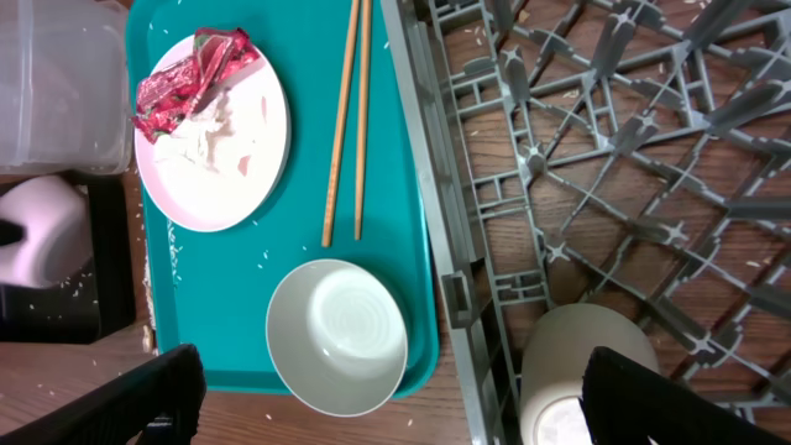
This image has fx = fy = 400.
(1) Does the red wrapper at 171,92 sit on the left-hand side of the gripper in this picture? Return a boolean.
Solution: True
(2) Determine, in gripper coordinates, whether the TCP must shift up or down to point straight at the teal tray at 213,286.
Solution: Down
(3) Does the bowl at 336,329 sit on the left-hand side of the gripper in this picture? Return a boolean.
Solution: True
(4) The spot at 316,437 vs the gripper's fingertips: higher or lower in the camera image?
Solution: Lower
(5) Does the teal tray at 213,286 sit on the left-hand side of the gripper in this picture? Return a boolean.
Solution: True
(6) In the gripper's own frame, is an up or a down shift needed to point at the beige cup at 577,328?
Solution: Down
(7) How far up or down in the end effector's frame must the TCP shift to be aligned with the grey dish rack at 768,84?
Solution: Up by 0.053 m
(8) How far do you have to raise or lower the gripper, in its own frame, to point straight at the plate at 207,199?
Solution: Down by 0.073 m
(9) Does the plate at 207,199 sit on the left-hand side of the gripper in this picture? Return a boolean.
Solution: True
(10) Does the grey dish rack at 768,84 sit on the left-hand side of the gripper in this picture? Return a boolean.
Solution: False
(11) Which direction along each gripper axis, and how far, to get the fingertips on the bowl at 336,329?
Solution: Left by 0.049 m, down by 0.157 m, forward by 0.204 m
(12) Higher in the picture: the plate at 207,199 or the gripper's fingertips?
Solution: The plate at 207,199
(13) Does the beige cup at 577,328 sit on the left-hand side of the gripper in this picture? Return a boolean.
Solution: False
